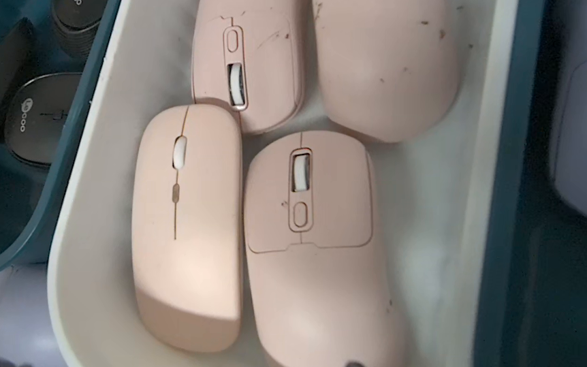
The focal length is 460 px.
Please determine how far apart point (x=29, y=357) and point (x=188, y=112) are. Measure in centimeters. 14.8 cm
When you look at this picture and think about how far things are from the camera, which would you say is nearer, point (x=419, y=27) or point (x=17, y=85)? point (x=419, y=27)
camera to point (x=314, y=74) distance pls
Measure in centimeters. 23.4 cm
